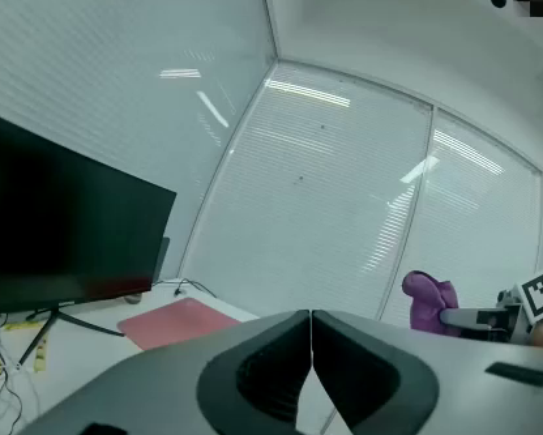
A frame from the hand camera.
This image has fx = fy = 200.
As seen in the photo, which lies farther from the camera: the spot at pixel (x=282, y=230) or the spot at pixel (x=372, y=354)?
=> The spot at pixel (x=282, y=230), I'd say.
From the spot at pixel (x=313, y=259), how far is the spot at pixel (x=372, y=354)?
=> About 100.0 cm apart.
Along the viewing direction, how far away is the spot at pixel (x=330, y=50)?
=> About 113.4 cm.
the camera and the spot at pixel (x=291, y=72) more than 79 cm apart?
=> Yes
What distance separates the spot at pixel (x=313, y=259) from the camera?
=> Somewhere near 102.2 cm.
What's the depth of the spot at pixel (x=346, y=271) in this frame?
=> Somewhere near 97.5 cm.
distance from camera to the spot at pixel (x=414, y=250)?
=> Roughly 90.6 cm from the viewpoint.
